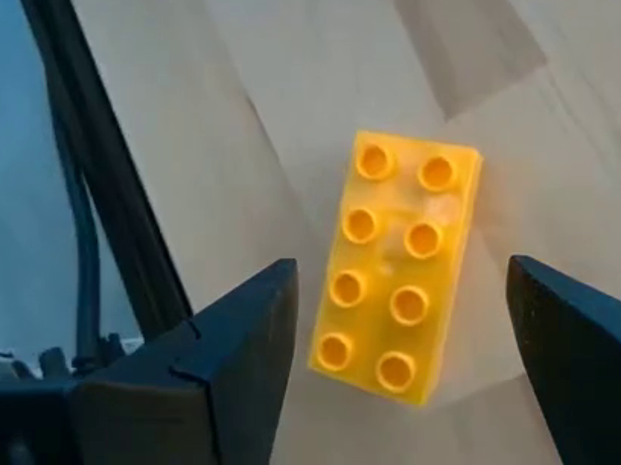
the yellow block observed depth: 11.8 centimetres
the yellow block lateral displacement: left 0.2 centimetres
